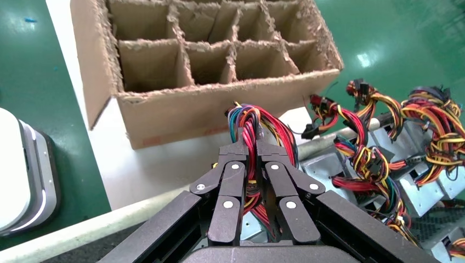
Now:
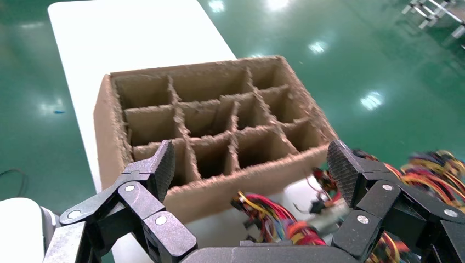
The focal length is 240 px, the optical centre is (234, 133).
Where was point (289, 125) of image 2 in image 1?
[293, 45]
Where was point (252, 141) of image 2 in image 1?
[252, 58]
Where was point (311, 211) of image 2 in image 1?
[304, 135]
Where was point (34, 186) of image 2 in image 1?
[9, 101]
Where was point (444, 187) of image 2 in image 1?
[443, 119]
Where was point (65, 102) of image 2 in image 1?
[37, 11]
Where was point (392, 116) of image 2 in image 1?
[386, 73]
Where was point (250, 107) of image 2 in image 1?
[253, 21]
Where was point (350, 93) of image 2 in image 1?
[350, 43]
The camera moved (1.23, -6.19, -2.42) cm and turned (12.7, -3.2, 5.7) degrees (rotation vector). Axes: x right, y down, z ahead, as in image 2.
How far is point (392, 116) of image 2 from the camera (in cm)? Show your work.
In image 1: (386, 73)
Lens distortion: small
With the camera's turn undone = (386, 73) rotated by (-12.7, 3.2, -5.7) degrees = (395, 111)
Shift in y = 111 − 116 = -5 px, too small to triangulate
Estimated depth ≈ 223.3 cm
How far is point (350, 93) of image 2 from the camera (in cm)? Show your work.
In image 1: (350, 43)
Lens distortion: small
With the camera's turn undone = (350, 43) rotated by (-12.7, 3.2, -5.7) degrees = (353, 87)
Shift in y = 87 − 93 = -6 px, too small to triangulate
Estimated depth ≈ 224.0 cm
